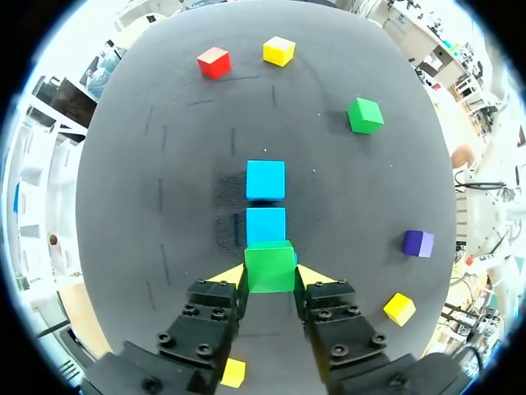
40 millimetres of clearance, enough for the blue cube @ [265, 174]?
Yes.
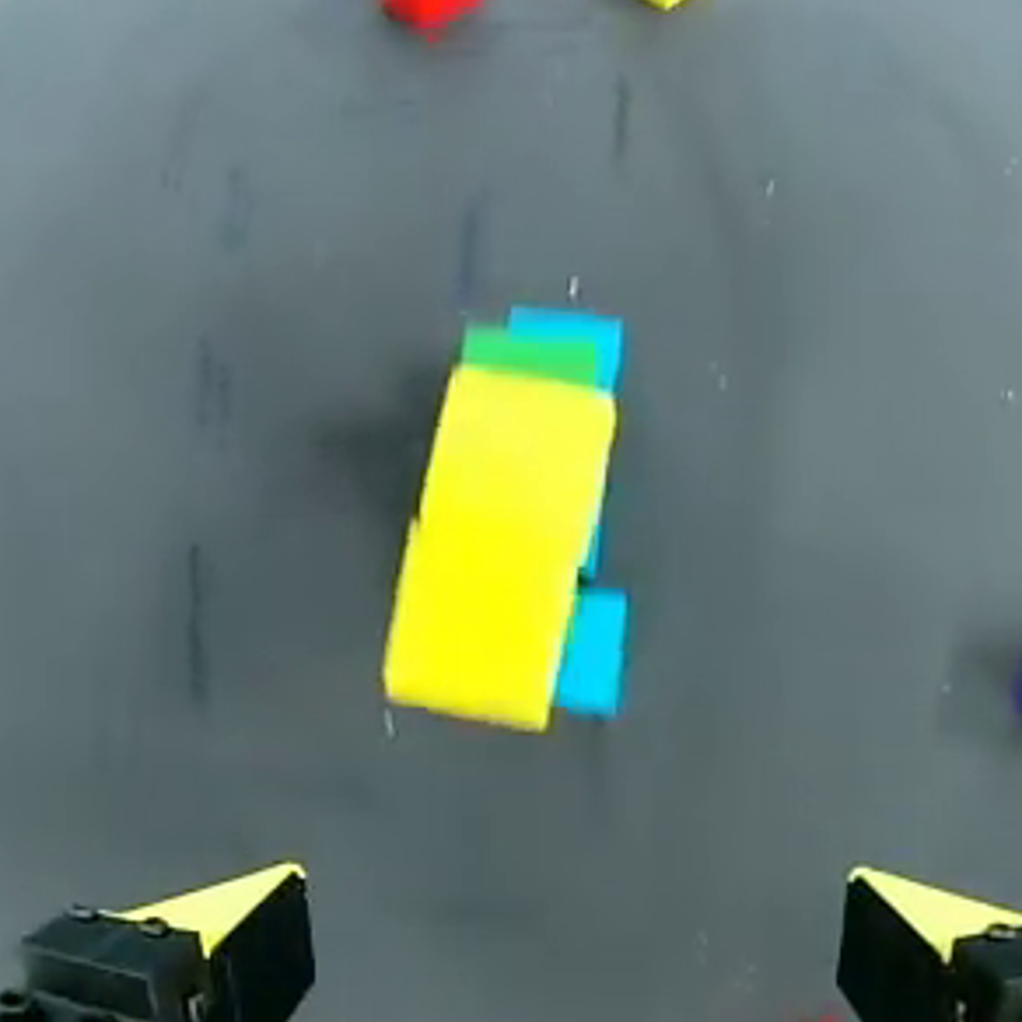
10 millimetres of clearance, enough for the yellow cube @ [481, 614]?
No.
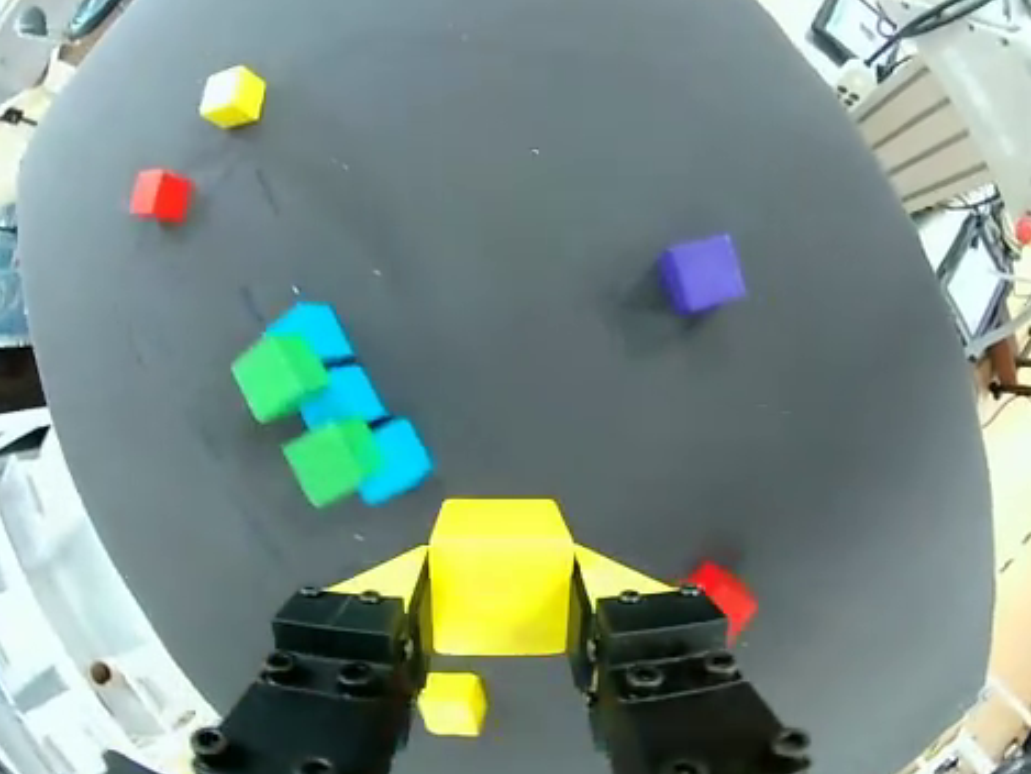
61 millimetres of clearance, enough for the green cube @ [333, 456]?
Yes.
